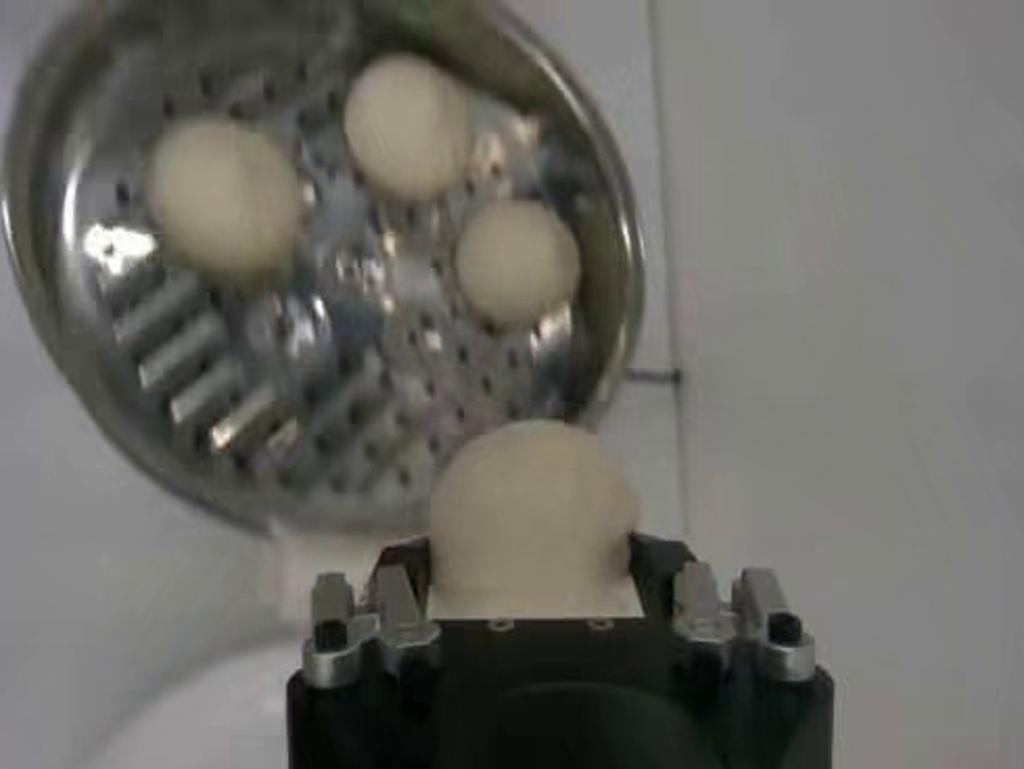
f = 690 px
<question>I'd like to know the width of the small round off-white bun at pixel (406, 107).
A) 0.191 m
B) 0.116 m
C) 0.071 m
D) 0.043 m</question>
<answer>C</answer>
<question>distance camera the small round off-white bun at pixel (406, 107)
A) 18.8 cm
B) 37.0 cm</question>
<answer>B</answer>
